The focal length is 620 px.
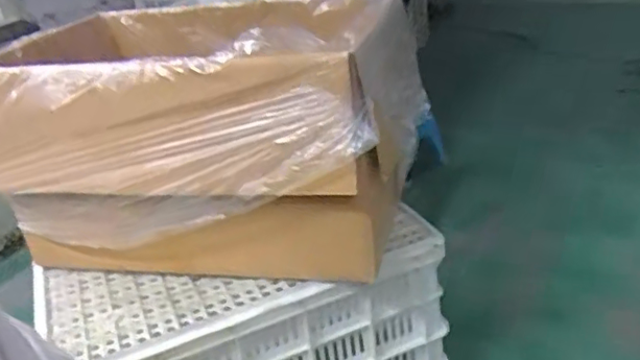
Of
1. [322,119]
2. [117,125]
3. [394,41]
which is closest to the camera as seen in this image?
[322,119]

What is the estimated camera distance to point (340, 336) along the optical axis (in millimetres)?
1060

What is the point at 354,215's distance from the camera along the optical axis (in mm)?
900

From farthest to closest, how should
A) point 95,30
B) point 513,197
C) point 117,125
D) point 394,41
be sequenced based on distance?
point 513,197 > point 95,30 > point 394,41 > point 117,125

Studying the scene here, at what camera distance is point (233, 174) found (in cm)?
87.2

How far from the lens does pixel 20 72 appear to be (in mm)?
923

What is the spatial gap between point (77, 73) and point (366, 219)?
0.468 metres

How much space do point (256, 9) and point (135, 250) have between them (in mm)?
506

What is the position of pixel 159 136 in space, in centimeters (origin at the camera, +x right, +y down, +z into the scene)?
(-23.2, -6.3, 89.5)

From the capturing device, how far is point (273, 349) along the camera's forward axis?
1014 millimetres

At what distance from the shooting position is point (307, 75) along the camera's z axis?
80.2 cm

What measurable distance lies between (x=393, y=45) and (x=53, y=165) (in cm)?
57.1

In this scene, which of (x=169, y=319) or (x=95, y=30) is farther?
(x=95, y=30)

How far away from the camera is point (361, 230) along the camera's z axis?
2.972ft

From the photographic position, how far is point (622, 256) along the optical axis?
5.419 ft

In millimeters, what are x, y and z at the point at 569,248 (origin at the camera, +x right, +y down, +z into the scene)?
(676, 187, 1670)

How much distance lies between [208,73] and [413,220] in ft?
1.578

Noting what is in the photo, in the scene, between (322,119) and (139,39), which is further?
(139,39)

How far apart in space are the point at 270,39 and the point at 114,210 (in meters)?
0.378

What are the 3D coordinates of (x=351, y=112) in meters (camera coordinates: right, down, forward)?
(0.041, -0.089, 0.807)

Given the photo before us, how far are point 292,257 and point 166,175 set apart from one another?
229 mm

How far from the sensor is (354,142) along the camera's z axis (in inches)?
31.98

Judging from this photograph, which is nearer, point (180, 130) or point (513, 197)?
point (180, 130)
